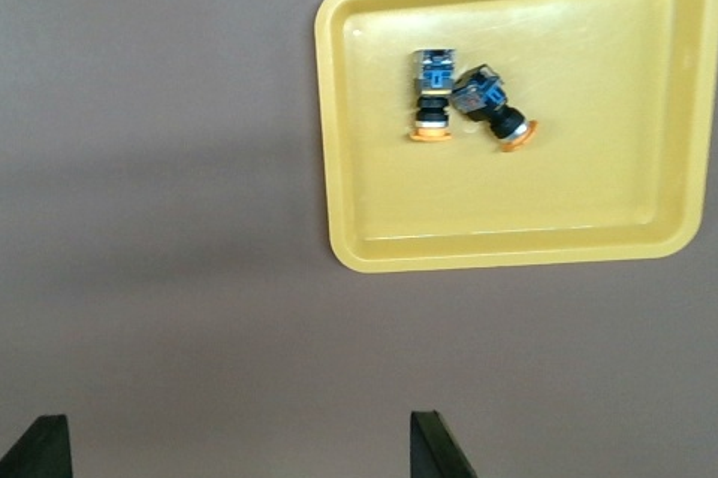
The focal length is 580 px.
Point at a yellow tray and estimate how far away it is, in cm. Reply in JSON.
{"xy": [602, 45], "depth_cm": 50.7}
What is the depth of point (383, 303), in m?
0.592
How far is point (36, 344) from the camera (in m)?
0.646
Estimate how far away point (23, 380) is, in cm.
66.0
